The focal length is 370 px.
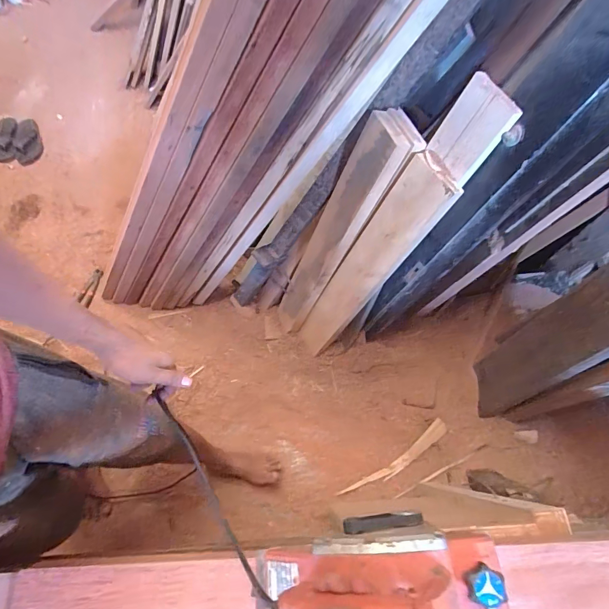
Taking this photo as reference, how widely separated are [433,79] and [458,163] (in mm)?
215

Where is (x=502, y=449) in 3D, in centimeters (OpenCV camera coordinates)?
(54.8, 40.3, 102.2)

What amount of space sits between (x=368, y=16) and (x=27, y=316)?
64.3 centimetres

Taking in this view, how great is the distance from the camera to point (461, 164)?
674mm

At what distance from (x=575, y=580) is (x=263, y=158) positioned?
848 millimetres

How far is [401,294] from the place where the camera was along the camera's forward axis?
97.0cm

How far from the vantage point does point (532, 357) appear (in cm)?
87.5

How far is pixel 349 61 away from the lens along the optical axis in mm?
625

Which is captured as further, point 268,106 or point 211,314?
point 211,314

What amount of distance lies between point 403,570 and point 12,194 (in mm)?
2161

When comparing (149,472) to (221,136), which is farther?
(149,472)

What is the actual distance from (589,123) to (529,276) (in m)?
0.670

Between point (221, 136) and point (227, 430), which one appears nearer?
point (221, 136)

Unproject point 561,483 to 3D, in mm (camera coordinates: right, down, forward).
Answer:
(713, 496, 1021)

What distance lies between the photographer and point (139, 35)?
1.985 meters

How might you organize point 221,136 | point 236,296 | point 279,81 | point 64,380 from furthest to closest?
point 236,296 > point 221,136 > point 279,81 > point 64,380

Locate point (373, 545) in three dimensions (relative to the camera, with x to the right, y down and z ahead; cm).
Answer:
(7.1, 24.8, 37.9)

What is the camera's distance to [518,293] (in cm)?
110.8

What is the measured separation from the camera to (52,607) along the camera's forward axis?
414 mm

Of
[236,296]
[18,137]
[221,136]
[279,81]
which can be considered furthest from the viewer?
[18,137]

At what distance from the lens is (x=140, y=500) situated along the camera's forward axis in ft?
3.601

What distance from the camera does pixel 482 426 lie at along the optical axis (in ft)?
3.479

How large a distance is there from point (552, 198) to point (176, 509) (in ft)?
4.128
